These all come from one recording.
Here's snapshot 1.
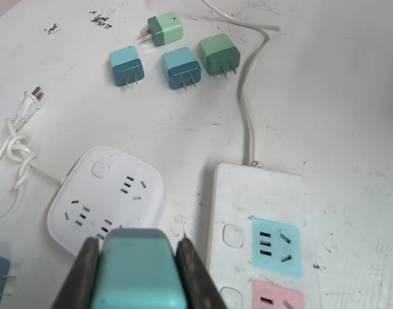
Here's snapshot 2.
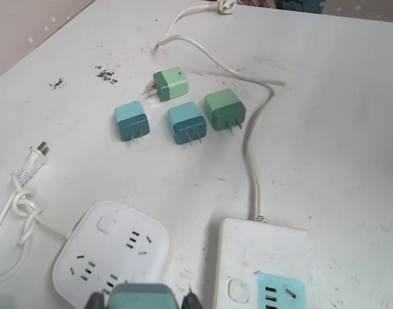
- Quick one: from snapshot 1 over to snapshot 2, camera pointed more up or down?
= up
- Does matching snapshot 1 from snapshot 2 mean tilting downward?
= yes
